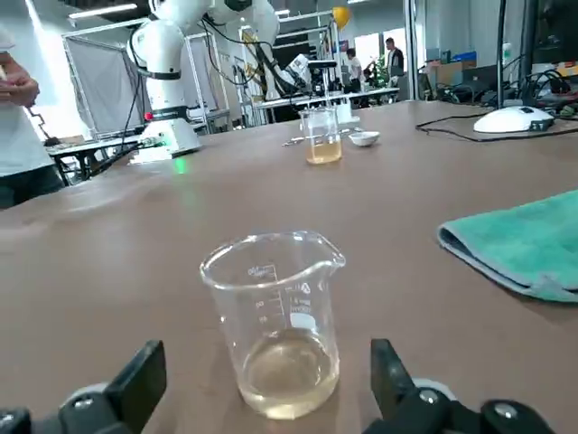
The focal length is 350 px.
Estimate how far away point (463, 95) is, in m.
1.322
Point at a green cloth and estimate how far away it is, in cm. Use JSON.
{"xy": [522, 246], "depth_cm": 24.7}
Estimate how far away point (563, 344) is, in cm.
17.5
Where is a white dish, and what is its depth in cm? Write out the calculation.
Location: (368, 137)
Opposite edges: (352, 140), (379, 137)
Span in the image = sqrt((379 - 352)^2 + (140 - 137)^2) = 27 px
Physical span ≈ 5.7 cm
Distance from the camera = focal length * physical span / span in the image = 350 * 5.7 / 27 = 73.9 cm
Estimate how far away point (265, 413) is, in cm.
16.3
